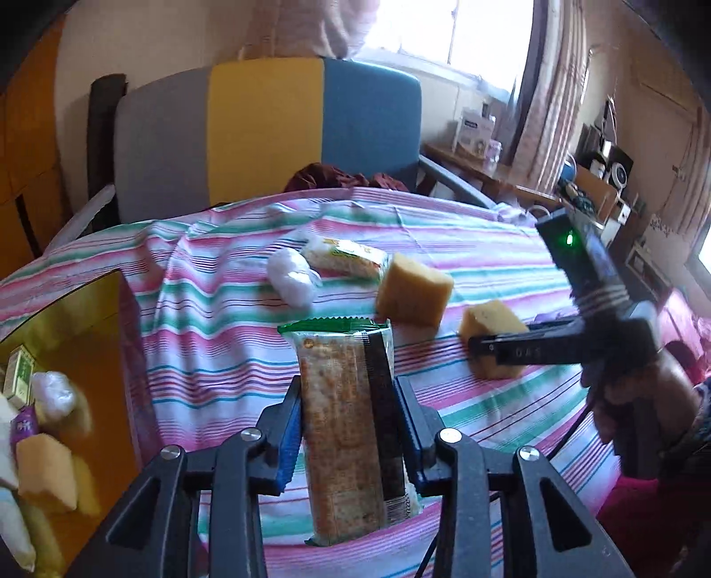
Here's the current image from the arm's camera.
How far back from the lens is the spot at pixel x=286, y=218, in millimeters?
It's roughly 370 mm from the lens.
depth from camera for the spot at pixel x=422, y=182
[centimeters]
The camera is 123.1 cm from the spot at pixel x=422, y=182.
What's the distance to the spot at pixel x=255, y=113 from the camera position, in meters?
It's 0.657 m away.
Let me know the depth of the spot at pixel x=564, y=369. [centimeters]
I'd say 25.0 cm.
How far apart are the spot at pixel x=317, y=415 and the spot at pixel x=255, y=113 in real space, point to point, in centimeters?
I'd say 91.0 cm.
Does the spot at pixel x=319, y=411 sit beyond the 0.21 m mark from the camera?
no
